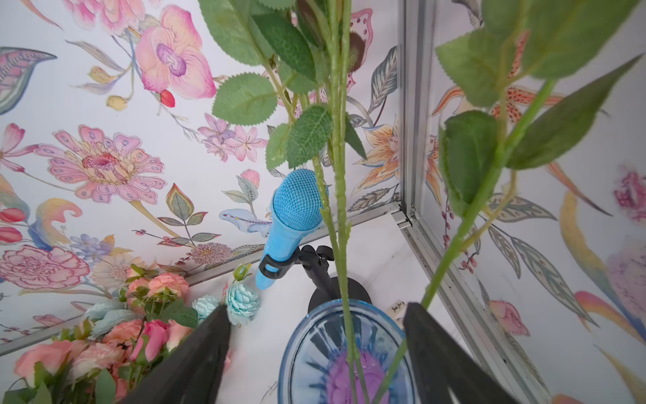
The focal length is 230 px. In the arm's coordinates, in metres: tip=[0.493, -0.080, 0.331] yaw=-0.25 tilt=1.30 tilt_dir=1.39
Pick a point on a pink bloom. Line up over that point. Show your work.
Pink bloom: pixel (171, 61)
Spot straight below the gripper: (359, 387)
Error right in the image ≈ -0.171 m
Error up in the image ≈ 0.276 m
Image right, in the arm's axes = (cos(yaw), sin(yaw)) = (cos(-0.25), sin(-0.25)) = (0.969, -0.247)
Image up, in the arm's axes = (-sin(yaw), cos(yaw)) = (0.247, 0.969)
Move = error right × image right + error up × image up = -0.171 × (0.969, -0.247) + 0.276 × (0.247, 0.969) = (-0.098, 0.310) m
Goal = tip + move = (0.493, -0.080) + (-0.098, 0.310) = (0.395, 0.230) m
Length of the move = √((-0.098)² + 0.310²) = 0.325 m
Lined up before the move (within 0.02 m)? 0.325 ≥ 0.02, so no
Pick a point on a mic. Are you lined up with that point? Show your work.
Mic: pixel (294, 206)
Spot straight below the gripper: (359, 387)
Error right in the image ≈ -0.025 m
Error up in the image ≈ 0.090 m
Image right, in the arm's axes = (cos(yaw), sin(yaw)) = (cos(-0.25), sin(-0.25)) = (0.969, -0.247)
Image up, in the arm's axes = (-sin(yaw), cos(yaw)) = (0.247, 0.969)
Move = error right × image right + error up × image up = -0.025 × (0.969, -0.247) + 0.090 × (0.247, 0.969) = (-0.002, 0.093) m
Goal = tip + move = (0.493, -0.080) + (-0.002, 0.093) = (0.491, 0.013) m
Length of the move = √((-0.002)² + 0.093²) = 0.093 m
Lined up (within 0.02 m)? 0.093 ≥ 0.02, so no
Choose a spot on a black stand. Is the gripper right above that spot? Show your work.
Black stand: pixel (310, 258)
Spot straight below the gripper: (359, 387)
Error right in the image ≈ -0.040 m
Error up in the image ≈ 0.109 m
Image right, in the arm's axes = (cos(yaw), sin(yaw)) = (cos(-0.25), sin(-0.25)) = (0.969, -0.247)
Image up, in the arm's axes = (-sin(yaw), cos(yaw)) = (0.247, 0.969)
Move = error right × image right + error up × image up = -0.040 × (0.969, -0.247) + 0.109 × (0.247, 0.969) = (-0.012, 0.116) m
Goal = tip + move = (0.493, -0.080) + (-0.012, 0.116) = (0.481, 0.036) m
Length of the move = √((-0.012)² + 0.116²) = 0.117 m
Lined up (within 0.02 m)? 0.117 ≥ 0.02, so no
